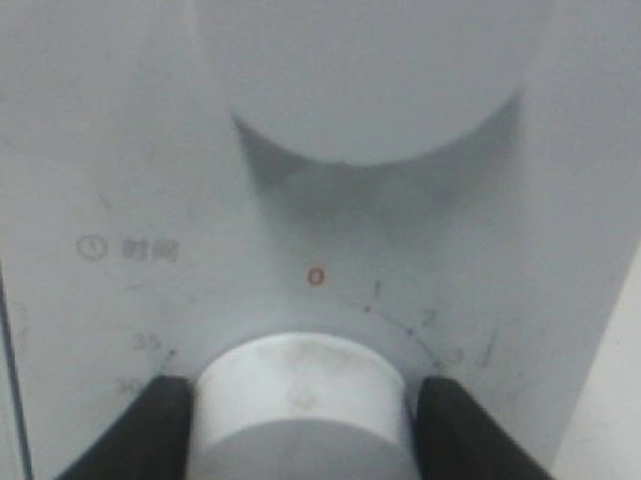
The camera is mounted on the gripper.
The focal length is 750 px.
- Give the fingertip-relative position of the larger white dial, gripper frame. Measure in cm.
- Right: 0.7 centimetres; up: 6.7 centimetres; back: 2.4 centimetres.
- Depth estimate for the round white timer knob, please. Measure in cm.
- ~10.6 centimetres.
